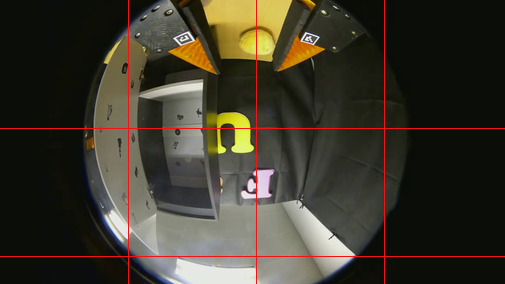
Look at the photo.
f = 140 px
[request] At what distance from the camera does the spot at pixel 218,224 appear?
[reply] 2412 millimeters.
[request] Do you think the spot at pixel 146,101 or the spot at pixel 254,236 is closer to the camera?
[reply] The spot at pixel 146,101.
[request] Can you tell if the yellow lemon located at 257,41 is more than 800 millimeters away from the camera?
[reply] No.
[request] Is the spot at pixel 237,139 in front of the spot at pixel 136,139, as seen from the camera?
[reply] No.
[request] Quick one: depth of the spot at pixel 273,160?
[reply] 1052 millimeters.
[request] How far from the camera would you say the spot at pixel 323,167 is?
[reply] 1036 millimeters.
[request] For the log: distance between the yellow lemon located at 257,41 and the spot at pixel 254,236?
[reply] 3316 millimeters.
